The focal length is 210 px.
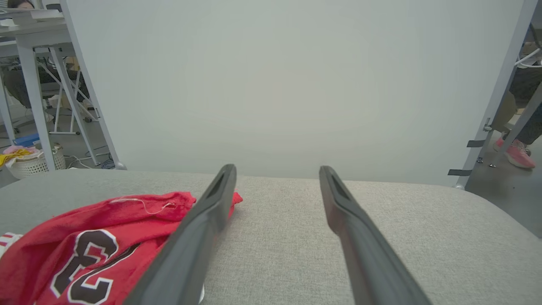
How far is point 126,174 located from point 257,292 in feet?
1.38

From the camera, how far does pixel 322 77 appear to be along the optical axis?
0.55 m

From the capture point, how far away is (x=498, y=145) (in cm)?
130.6

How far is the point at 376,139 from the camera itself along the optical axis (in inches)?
23.54

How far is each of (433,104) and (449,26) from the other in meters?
0.18

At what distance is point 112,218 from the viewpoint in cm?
22.5

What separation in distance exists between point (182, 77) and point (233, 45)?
18.4 centimetres

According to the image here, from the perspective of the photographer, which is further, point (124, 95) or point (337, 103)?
point (124, 95)

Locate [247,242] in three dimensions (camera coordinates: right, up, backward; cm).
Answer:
(-3.0, -12.1, -27.6)

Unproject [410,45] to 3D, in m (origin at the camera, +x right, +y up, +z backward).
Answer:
(0.335, 0.254, -0.482)

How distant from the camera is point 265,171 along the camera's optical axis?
0.70 metres

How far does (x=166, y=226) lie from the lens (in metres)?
0.23

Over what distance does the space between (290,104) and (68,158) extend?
174.7cm

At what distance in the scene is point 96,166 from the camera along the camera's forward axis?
131.1cm

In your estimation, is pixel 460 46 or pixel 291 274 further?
pixel 460 46

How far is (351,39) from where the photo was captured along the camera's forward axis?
49.7 centimetres

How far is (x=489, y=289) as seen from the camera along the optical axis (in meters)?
0.21

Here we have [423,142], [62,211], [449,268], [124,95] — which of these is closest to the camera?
[449,268]

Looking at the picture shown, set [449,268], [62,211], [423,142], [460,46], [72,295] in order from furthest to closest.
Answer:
[423,142]
[460,46]
[62,211]
[449,268]
[72,295]

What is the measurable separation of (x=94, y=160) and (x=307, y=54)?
1.53 meters

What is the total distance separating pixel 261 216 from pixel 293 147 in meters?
0.36

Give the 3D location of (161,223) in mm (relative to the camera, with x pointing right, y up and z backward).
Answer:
(-123, -81, -233)

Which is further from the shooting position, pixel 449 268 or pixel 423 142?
pixel 423 142
